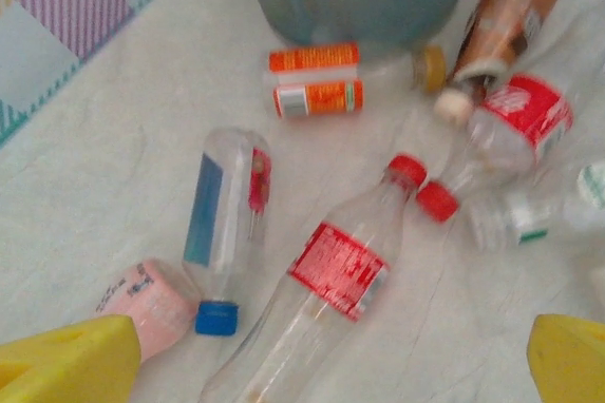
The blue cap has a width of 29 millimeters.
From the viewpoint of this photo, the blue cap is 299 millimeters away.
